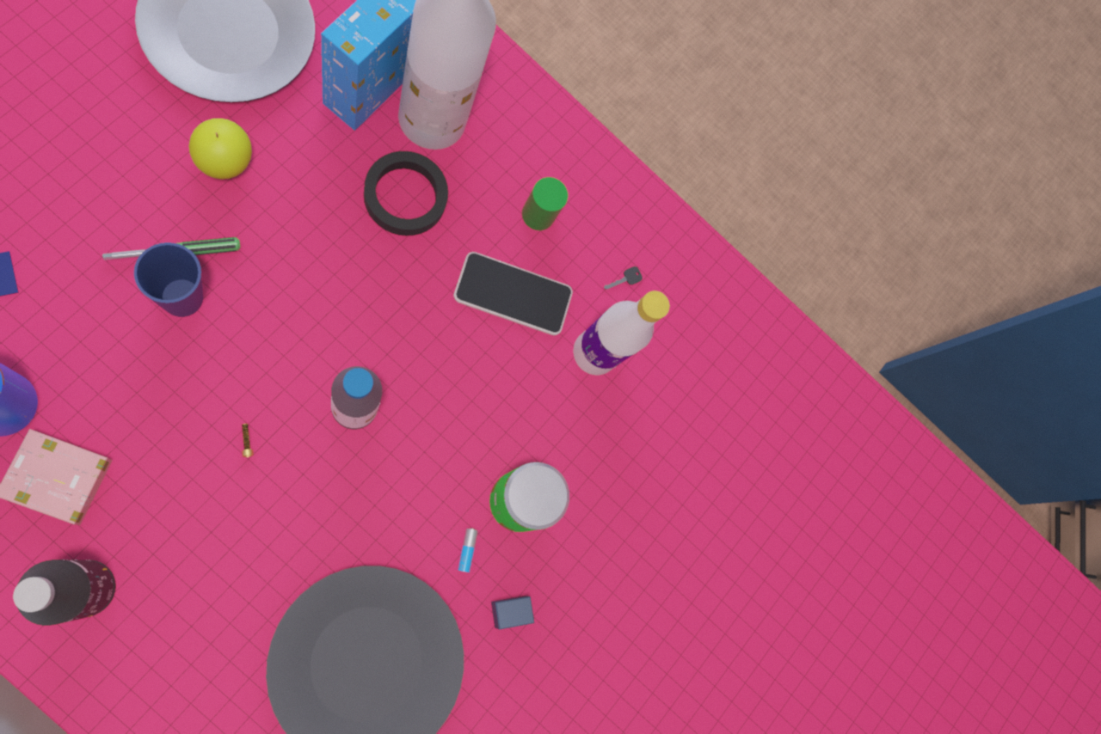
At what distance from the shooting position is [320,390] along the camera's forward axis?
1.100 meters

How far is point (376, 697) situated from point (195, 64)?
31.10 inches

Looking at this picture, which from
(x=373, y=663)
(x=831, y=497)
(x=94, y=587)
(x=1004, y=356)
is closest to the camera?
(x=94, y=587)

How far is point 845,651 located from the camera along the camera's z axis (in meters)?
1.183

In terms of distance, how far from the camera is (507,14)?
6.807 ft

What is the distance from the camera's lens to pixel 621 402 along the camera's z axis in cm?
118.3

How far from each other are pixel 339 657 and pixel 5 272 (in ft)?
1.890

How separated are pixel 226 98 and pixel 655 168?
3.773 ft

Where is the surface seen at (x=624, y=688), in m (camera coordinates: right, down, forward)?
(0.088, 0.386, 1.110)

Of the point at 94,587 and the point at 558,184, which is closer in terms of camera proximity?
the point at 94,587

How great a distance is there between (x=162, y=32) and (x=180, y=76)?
0.213ft

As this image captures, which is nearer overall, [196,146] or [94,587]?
[94,587]

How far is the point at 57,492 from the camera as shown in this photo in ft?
3.247

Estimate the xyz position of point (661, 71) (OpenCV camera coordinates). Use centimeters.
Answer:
(25.7, -68.3, 213.6)

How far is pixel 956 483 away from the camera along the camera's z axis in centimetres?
126.9

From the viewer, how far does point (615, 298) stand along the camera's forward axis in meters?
1.210

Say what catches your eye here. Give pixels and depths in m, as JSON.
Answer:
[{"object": "box", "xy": [54, 477], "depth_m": 0.992}, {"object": "phone", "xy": [513, 293], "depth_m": 1.170}]

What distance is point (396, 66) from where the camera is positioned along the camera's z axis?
113.0 centimetres
